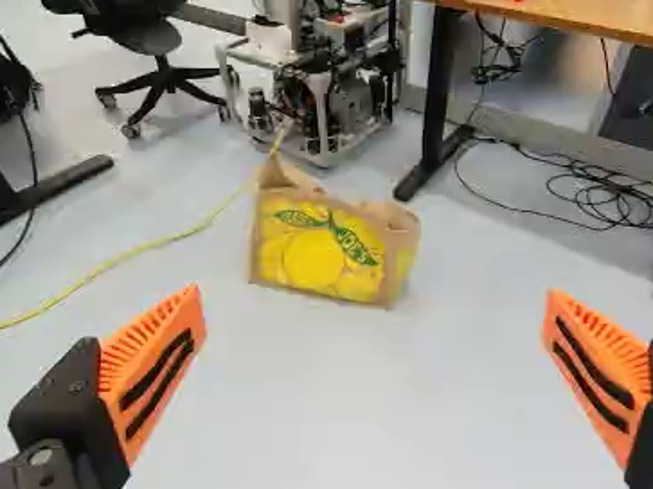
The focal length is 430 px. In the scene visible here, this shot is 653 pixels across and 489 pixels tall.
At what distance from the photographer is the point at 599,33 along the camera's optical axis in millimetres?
814

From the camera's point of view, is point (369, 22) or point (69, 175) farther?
point (69, 175)

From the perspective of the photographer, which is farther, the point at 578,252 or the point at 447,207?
the point at 447,207

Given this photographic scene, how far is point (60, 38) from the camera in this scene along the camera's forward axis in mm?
2855

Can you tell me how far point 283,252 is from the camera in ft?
3.976

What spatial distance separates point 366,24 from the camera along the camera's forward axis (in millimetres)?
1447

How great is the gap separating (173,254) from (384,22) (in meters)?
1.100

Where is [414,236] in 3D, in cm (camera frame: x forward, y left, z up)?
(104.6, -22.0, 2.1)

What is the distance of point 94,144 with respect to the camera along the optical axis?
6.195ft

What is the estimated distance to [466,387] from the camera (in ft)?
3.367

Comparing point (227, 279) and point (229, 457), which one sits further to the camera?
point (227, 279)

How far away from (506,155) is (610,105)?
408 mm

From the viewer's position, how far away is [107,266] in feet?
4.549

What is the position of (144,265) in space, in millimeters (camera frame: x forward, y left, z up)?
(1380, 544, -58)

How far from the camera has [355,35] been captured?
1423mm

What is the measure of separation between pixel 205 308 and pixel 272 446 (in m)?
0.434

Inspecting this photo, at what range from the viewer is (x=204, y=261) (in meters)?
1.374

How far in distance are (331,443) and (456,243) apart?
70.3cm

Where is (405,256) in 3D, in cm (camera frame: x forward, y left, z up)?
(108.0, -20.3, -2.8)

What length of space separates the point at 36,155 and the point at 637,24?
6.919ft

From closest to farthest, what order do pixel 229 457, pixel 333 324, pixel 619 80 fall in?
pixel 229 457 → pixel 333 324 → pixel 619 80

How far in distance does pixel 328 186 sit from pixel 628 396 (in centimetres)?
150.7

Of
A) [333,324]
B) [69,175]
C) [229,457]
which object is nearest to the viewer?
[229,457]
